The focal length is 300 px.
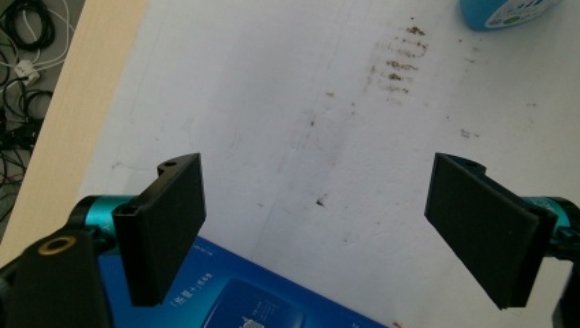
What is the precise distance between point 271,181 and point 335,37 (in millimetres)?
149

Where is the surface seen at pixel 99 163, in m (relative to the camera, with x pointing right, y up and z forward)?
(-0.205, 0.001, 0.317)

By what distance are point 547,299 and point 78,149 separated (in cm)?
49.5

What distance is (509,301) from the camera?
7.2 cm

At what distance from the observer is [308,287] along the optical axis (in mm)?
285

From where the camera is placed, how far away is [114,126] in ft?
1.031

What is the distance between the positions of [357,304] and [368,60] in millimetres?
228

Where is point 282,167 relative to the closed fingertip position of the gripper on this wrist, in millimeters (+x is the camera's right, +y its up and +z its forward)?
(-17, 4, 174)

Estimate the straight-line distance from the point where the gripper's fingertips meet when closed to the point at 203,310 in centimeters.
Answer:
13.6

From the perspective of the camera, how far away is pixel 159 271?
0.074 meters

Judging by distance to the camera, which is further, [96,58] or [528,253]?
[96,58]

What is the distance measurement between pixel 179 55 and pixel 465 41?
0.892 ft

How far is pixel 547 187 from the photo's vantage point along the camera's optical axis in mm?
254

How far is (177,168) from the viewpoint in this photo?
92 millimetres

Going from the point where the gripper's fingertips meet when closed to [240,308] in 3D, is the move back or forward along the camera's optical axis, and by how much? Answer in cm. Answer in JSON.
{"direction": "forward", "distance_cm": 9.8}

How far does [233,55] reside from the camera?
0.294 meters

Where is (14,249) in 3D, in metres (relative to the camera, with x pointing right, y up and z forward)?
(-0.333, -0.103, 0.356)

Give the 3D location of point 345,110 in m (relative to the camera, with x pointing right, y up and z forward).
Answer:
(0.052, 0.051, 0.278)

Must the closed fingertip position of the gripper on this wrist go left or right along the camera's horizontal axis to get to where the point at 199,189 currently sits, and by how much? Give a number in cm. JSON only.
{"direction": "left", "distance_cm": 4.3}

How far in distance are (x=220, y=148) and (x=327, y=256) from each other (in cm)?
14.8

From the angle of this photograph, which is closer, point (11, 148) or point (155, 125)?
point (155, 125)

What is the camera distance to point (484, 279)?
0.080 metres

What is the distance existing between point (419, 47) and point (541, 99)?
0.112m

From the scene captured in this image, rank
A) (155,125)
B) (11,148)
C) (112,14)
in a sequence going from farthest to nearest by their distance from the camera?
(11,148) → (112,14) → (155,125)

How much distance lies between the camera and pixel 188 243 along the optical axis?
0.305ft

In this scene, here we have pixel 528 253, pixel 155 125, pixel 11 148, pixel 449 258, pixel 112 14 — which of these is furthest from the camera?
pixel 11 148

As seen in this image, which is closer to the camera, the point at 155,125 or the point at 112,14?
the point at 155,125
